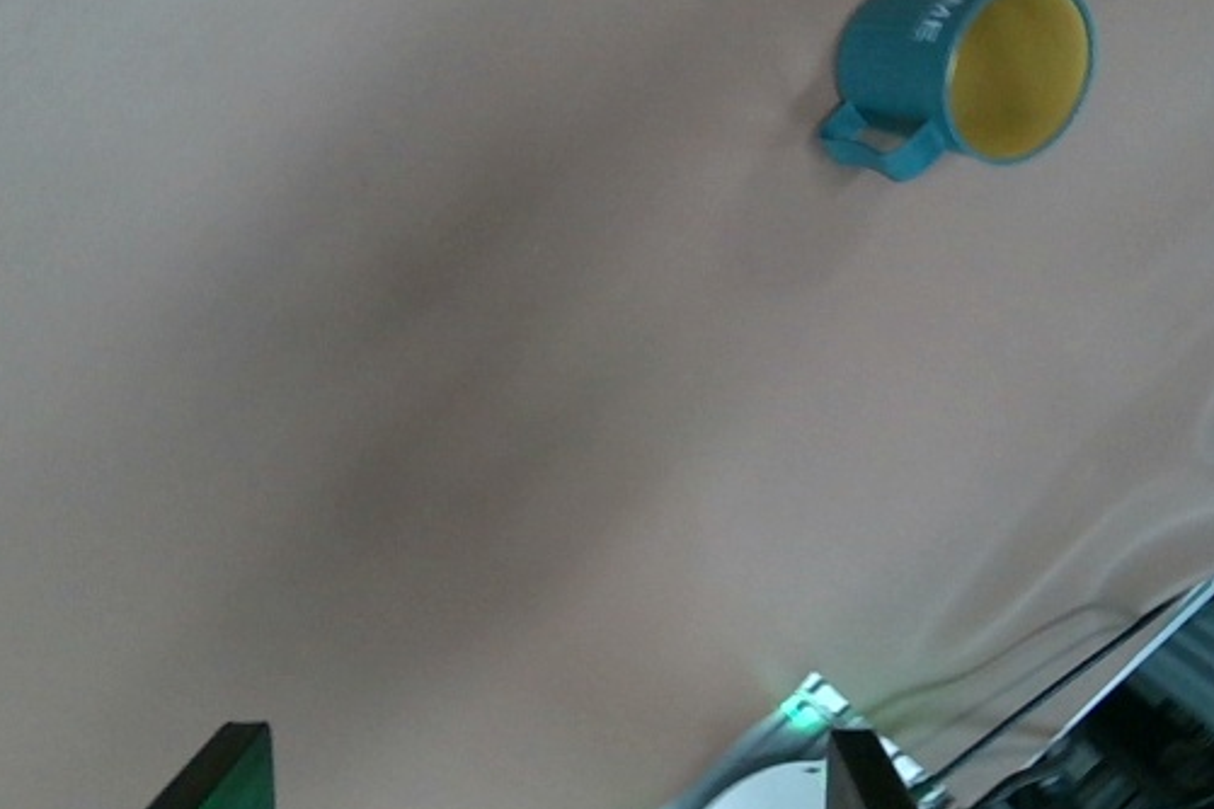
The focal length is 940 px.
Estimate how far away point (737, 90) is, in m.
0.473
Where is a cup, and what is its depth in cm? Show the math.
Location: (1018, 59)
Edge pixels: (838, 86), (1092, 68)
Size in pixels = √((1092 − 838)² + (86 − 68)²) = 255 px
Actual size ≈ 11.6 cm
Distance = focal length × actual size / size in pixels = 940 × 11.6 / 255 = 42.8 cm
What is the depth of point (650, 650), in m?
0.589
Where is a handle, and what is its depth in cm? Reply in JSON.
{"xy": [909, 161], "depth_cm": 42.9}
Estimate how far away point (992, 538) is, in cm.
65.6
